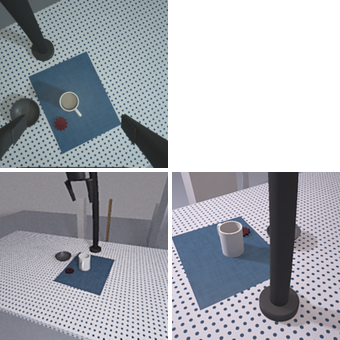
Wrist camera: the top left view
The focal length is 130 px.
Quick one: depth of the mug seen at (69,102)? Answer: About 51.7 cm from the camera.
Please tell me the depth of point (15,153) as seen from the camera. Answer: About 47.7 cm.
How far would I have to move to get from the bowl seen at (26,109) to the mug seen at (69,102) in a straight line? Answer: It's about 16.8 cm.
